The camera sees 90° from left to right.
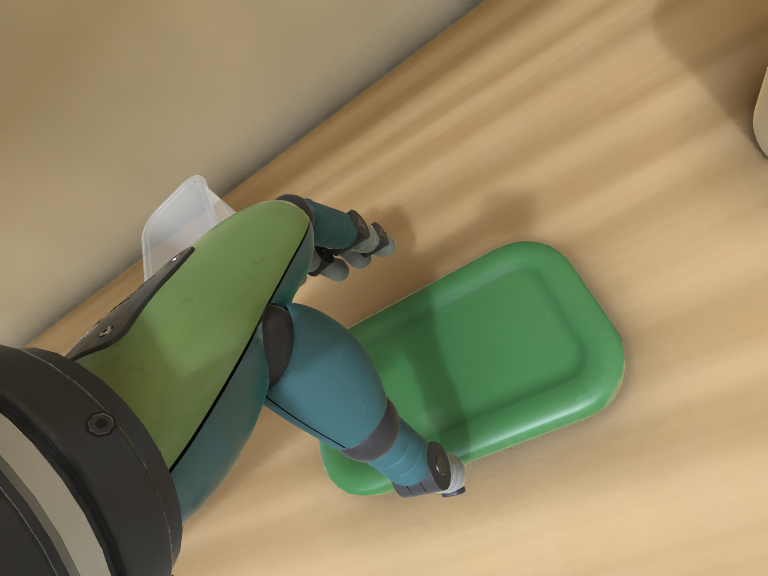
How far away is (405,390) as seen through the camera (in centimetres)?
21.7

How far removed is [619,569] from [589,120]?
0.818 ft

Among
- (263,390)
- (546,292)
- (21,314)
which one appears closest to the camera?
(263,390)

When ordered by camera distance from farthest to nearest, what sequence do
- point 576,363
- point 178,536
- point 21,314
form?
point 21,314 > point 576,363 > point 178,536

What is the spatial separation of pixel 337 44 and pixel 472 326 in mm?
329

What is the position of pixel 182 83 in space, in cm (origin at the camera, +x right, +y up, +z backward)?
(-19.7, 20.0, -37.9)

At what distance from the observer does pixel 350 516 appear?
0.743 feet

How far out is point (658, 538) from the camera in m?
0.158

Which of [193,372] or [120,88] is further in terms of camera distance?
[120,88]

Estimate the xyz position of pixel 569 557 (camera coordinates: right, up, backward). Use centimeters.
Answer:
(8.1, -11.8, -17.0)

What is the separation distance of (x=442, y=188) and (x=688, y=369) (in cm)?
19.0

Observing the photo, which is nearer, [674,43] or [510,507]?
[510,507]

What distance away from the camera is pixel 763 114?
0.613ft

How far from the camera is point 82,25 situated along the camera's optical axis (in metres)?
0.326

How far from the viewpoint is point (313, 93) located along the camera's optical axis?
417 mm

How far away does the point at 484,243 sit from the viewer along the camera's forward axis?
0.844 ft

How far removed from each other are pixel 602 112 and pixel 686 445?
20.3 centimetres

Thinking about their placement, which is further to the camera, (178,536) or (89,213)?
(89,213)

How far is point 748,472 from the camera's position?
15.3cm

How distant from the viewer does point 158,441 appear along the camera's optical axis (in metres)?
0.067

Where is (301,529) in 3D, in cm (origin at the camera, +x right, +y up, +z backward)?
(-5.1, -14.9, -23.9)

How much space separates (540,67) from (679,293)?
20.4 cm

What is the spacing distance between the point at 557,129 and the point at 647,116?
0.168ft
